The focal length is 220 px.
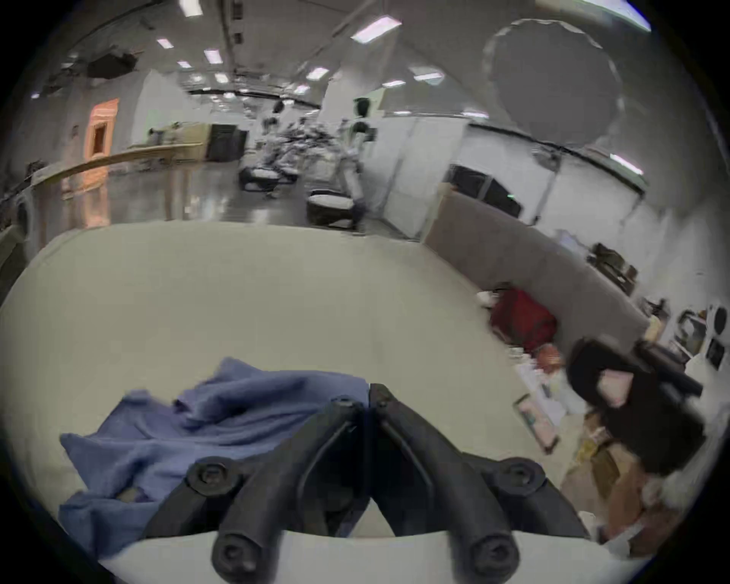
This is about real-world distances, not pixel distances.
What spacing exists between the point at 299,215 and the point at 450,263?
209.6cm

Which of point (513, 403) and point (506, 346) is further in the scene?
point (506, 346)

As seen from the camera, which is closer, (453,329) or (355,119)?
(453,329)

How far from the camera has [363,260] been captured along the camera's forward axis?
74.8 cm

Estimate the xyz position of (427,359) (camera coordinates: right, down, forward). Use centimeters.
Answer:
(12.9, 14.0, 42.6)

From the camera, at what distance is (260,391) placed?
0.237 meters

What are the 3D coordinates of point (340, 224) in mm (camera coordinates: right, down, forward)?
(-285, -773, 2375)

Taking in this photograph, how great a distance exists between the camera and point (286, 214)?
2.410m

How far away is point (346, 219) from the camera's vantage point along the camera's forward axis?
2.339 metres

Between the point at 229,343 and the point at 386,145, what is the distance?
3.864 m

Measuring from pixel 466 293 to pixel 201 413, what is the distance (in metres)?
0.845

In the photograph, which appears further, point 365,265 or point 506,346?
point 365,265

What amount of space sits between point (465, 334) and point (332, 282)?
1.285 feet

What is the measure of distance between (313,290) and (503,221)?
808mm

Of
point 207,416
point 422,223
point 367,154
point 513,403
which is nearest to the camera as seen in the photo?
point 207,416

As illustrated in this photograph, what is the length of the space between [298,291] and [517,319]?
67.6 centimetres

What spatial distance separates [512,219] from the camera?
0.729 metres

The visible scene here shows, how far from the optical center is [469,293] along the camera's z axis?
793mm

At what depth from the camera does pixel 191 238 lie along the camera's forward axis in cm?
53.2

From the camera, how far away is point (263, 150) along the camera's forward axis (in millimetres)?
2656

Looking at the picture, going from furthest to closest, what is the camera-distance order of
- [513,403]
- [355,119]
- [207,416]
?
[355,119] > [513,403] > [207,416]

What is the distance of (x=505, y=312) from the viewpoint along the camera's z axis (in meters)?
0.638

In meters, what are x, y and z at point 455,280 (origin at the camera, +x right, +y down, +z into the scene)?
(0.378, -0.052, 0.861)
